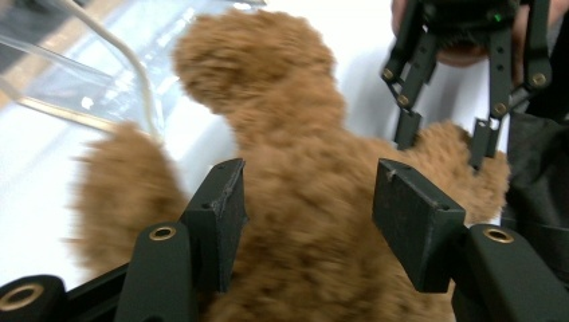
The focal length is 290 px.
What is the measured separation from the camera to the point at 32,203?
0.869 ft

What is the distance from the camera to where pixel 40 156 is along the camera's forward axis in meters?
0.291

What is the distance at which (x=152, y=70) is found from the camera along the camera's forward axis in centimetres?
33.9

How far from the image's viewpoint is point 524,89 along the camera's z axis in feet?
0.547

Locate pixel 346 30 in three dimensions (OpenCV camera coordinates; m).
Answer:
(0.073, -0.154, 0.341)

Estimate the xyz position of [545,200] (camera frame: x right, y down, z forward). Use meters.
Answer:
(0.262, 0.040, 0.290)

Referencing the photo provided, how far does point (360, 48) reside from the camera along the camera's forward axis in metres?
0.324

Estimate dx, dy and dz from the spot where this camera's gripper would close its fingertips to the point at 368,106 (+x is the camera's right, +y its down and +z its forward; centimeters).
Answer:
(7.2, -6.0, 17.0)

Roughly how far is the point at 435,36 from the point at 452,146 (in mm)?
71

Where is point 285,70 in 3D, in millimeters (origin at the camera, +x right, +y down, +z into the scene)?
(0, -49, 158)

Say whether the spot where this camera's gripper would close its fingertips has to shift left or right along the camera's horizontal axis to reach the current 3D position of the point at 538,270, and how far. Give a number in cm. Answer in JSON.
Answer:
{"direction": "right", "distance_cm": 3.7}

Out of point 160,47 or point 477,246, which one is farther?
point 160,47

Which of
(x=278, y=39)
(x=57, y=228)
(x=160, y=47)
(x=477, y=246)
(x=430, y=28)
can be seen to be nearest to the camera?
(x=477, y=246)

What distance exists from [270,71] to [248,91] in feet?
0.052

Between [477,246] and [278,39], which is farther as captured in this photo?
[278,39]

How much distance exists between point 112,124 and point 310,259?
277mm

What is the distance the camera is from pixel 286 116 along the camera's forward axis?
149 mm

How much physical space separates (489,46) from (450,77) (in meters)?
0.123

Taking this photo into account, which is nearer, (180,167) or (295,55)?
(295,55)

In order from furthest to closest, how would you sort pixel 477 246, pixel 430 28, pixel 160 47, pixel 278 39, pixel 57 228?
1. pixel 160 47
2. pixel 57 228
3. pixel 430 28
4. pixel 278 39
5. pixel 477 246

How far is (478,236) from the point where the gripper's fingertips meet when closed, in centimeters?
6.1

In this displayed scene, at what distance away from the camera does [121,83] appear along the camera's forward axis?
333 mm

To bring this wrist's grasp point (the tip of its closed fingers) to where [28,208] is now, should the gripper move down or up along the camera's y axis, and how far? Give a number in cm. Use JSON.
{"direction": "down", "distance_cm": 3.6}

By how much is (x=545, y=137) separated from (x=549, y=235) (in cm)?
14.7

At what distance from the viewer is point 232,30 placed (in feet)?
0.509

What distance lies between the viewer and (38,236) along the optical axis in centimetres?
24.7

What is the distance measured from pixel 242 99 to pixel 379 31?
0.819 feet
